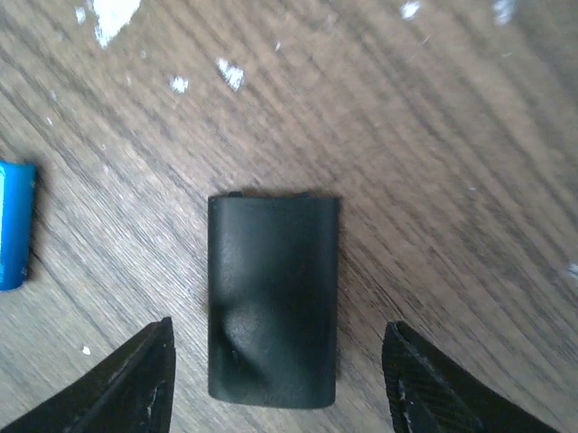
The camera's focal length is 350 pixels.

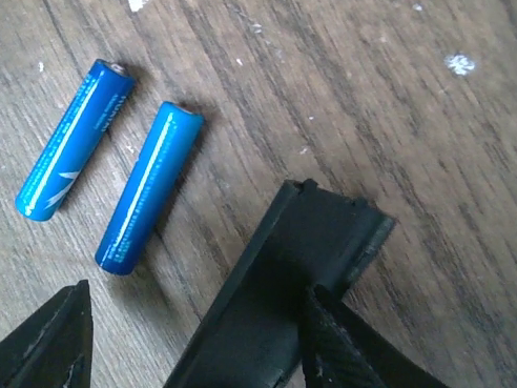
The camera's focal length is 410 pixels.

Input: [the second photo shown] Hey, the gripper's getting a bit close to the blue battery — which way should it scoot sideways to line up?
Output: Left
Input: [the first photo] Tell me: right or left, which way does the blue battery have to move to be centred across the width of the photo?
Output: Right
